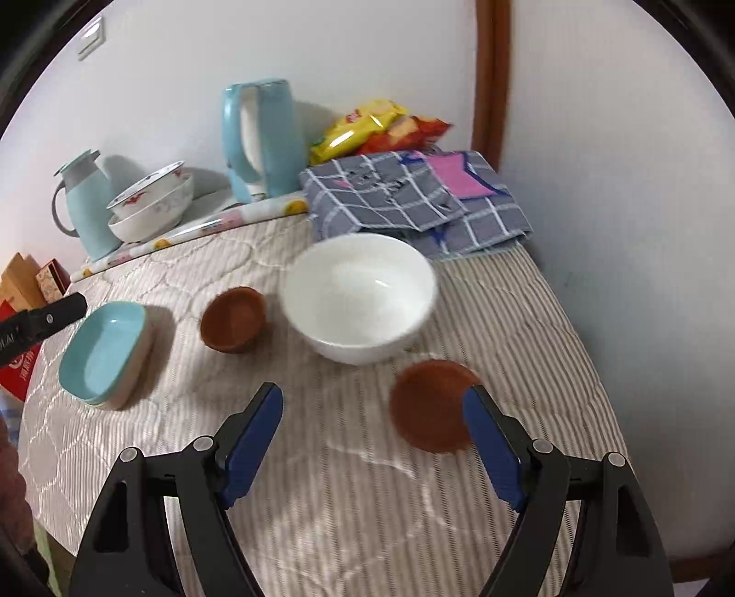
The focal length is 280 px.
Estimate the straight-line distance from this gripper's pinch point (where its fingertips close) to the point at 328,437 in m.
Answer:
0.100

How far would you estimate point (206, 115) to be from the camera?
1.233 feet

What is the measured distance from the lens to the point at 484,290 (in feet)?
0.948

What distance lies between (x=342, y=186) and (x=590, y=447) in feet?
1.286

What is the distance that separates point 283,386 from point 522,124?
0.566 m

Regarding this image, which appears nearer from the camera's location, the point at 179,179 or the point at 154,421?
the point at 154,421

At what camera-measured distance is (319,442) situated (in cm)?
19.9

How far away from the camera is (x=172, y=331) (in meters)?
0.270

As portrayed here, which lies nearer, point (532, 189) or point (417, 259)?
point (417, 259)

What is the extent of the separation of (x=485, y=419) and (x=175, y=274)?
41.7cm

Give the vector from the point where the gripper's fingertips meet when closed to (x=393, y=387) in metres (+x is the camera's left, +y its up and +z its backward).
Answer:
(-0.012, -0.016, -0.066)

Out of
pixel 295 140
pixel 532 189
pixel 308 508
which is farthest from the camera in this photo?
pixel 532 189

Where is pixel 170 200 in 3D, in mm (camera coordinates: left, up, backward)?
(339, 188, -353)

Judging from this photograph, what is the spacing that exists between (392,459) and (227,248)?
1.129 ft

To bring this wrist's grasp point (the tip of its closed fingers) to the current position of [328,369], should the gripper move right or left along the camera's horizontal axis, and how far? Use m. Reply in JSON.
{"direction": "left", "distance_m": 0.040}

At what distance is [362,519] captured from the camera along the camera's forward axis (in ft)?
0.530

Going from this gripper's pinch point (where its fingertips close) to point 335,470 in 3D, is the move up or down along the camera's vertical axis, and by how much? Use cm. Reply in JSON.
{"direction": "down", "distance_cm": 7.9}

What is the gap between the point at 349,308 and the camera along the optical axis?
0.845 ft

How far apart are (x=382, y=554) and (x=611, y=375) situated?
389 millimetres

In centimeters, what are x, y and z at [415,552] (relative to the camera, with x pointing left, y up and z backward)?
(-2.9, -16.7, -14.4)

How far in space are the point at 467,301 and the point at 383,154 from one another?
0.232m

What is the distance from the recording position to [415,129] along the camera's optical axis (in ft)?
1.123

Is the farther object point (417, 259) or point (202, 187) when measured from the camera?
point (202, 187)

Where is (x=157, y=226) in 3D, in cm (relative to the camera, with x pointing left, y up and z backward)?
(37.1, 14.9, -36.0)

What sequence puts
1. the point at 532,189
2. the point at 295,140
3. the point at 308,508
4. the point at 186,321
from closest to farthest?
the point at 308,508 < the point at 186,321 < the point at 295,140 < the point at 532,189

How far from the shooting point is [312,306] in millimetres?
239

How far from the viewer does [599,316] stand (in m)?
0.326
